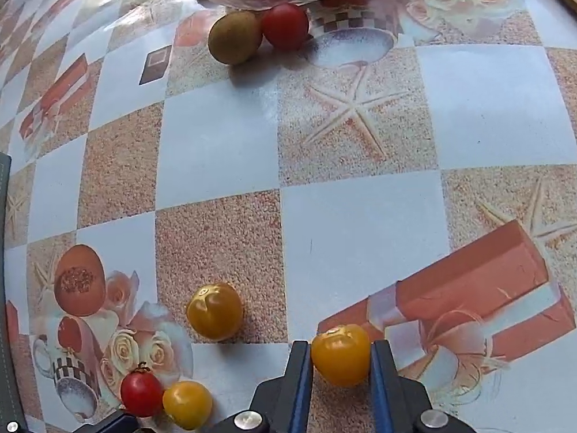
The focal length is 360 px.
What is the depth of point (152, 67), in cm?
16.8
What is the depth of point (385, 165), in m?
0.140
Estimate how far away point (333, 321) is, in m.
0.139
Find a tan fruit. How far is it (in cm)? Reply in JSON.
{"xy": [233, 42], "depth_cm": 13.7}
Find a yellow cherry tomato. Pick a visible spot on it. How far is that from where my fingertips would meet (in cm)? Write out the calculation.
Where the fingertips would meet: pixel (341, 361), depth ≈ 12.9 cm
Yellow cherry tomato: pixel (339, 349), depth ≈ 11.7 cm
Forward = object depth - fingertip depth = 11.7 - 12.9 = -1.2 cm
Right of the fingertips ≈ -0.1 cm
Down from the fingertips ≈ -0.8 cm
Distance = sqrt(forward^2 + right^2 + down^2) = sqrt((-1.2)^2 + (-0.1)^2 + (-0.8)^2) = 1.4 cm
